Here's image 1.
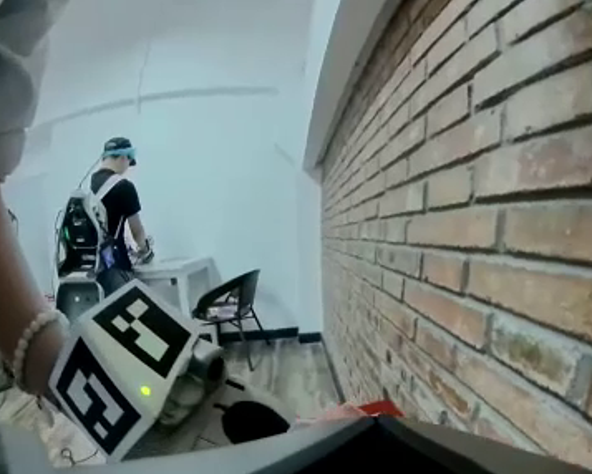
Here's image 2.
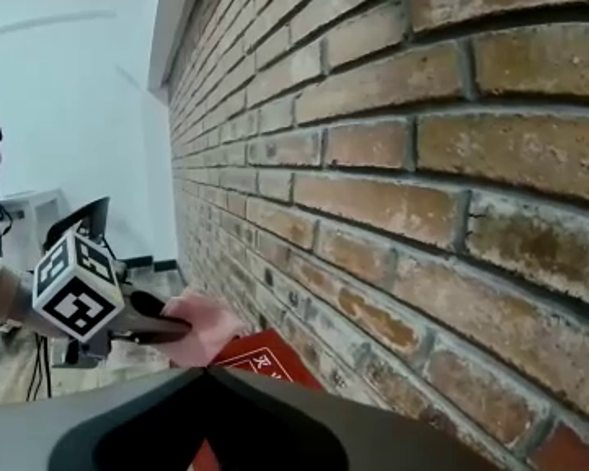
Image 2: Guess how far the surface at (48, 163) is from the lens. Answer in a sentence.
The surface at (48, 163) sits about 1.19 m away.
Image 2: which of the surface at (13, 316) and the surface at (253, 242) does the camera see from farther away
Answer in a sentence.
It's the surface at (253, 242).
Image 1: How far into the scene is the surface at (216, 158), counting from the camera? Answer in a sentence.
Its depth is about 2.19 m.
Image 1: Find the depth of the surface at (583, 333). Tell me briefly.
About 0.10 m.
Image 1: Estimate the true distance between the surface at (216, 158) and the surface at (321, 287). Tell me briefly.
Roughly 1.39 m in a straight line.
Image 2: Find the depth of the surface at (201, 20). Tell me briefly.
Roughly 0.67 m from the viewpoint.
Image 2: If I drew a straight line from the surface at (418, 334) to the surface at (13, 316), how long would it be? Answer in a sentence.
I get 0.40 m.
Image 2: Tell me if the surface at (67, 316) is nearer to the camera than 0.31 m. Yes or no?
yes
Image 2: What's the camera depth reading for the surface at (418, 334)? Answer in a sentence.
It's 0.23 m away.
